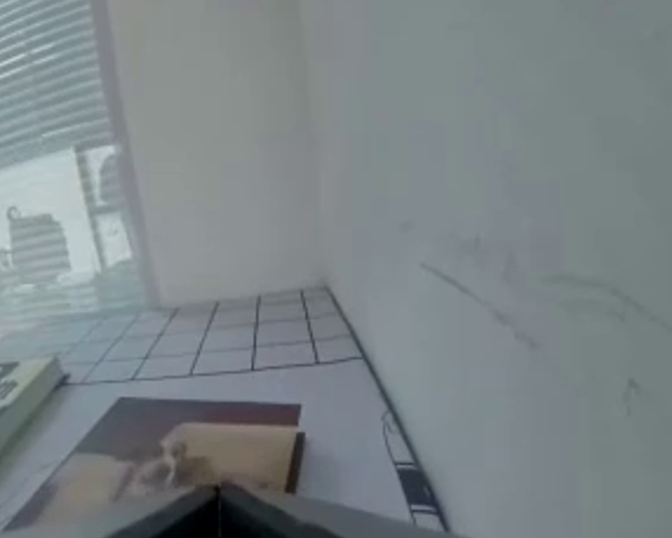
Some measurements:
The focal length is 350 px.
Where along the depth axis is the surface at column 160, row 236, counting from the camera in cm?
49.9 centimeters

Compare the depth of the surface at column 306, row 3 and the surface at column 414, row 384. Which is farther?
The surface at column 306, row 3

Report the depth value at the surface at column 536, row 283. Use cm.
12.8 centimeters

The surface at column 402, row 447 to the surface at column 337, row 337, how far in cm?
17.5 centimeters

Nearer to camera: the surface at column 306, row 294, or the surface at column 337, row 337?
The surface at column 337, row 337

Any idea how far the surface at column 536, row 283 is from the surface at column 160, row 236 in cm?
50.4 centimeters

Estimate the real-world distance between the surface at column 414, row 384 and the surface at column 306, row 3. Use cm.
44.5 centimeters

For this image, determine the depth of the surface at column 402, row 447. Use cm.
23.8 centimeters

